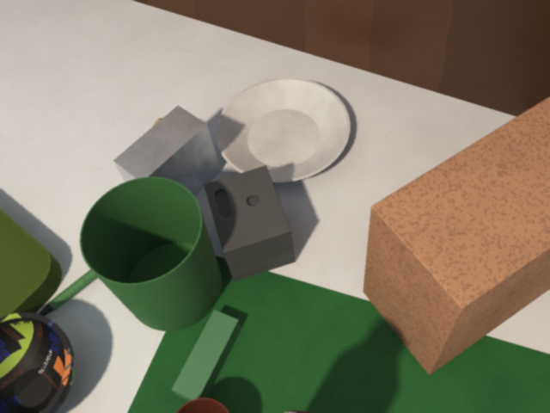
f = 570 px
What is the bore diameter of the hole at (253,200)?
0.5 inches.
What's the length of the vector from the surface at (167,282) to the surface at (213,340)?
3.4 inches.
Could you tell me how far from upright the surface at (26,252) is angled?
90 deg.
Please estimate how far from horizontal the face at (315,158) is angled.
30 deg.
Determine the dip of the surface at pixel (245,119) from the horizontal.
30 deg.
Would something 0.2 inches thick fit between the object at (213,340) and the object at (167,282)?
Yes.
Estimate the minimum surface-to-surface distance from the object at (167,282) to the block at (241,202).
0.3 inches.
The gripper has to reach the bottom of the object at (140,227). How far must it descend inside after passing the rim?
4.2 inches.
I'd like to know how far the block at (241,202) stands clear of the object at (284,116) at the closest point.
0.3 inches.
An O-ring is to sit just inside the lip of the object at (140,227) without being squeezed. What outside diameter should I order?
3.8 inches.
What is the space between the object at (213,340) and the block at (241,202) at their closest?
1.5 inches.
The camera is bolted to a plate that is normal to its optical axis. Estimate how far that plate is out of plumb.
58 deg.
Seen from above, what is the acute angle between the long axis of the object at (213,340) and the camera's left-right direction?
65 deg.
